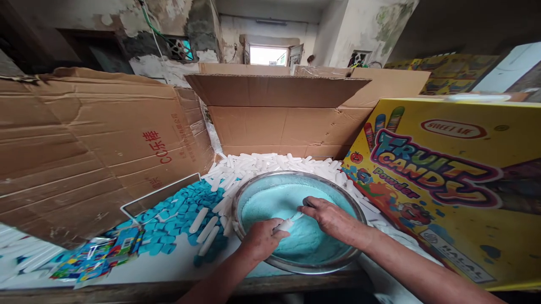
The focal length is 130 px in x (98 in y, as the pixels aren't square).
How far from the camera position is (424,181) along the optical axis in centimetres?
36.1

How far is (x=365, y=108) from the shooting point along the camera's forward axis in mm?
505

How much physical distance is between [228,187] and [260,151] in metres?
0.276

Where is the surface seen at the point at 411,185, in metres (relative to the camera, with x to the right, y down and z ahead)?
(0.426, 0.129, 0.388)

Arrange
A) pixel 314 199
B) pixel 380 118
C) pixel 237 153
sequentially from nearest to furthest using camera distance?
pixel 314 199, pixel 380 118, pixel 237 153

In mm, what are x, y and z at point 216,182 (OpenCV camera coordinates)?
(-204, 160, 541)

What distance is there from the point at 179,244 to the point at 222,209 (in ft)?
0.485

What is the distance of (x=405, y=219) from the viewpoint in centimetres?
40.7

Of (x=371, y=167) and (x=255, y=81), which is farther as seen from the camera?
(x=371, y=167)

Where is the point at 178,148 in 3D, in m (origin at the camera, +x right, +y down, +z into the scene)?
(-0.292, -0.016, 0.443)

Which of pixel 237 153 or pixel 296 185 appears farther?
pixel 237 153

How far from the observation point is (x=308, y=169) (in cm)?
63.1

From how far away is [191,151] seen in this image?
49.5 centimetres

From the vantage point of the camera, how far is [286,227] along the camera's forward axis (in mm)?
308

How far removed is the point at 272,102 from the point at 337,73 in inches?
9.72

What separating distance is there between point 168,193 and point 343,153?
2.771 feet

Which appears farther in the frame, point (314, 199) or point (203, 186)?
point (203, 186)

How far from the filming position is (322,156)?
741mm

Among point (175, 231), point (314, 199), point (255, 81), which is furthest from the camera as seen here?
point (175, 231)

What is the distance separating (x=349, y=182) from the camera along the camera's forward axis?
61.1 centimetres

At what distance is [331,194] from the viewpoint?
0.501 m

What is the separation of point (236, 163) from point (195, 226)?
332 mm

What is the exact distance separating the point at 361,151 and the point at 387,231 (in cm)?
36.1
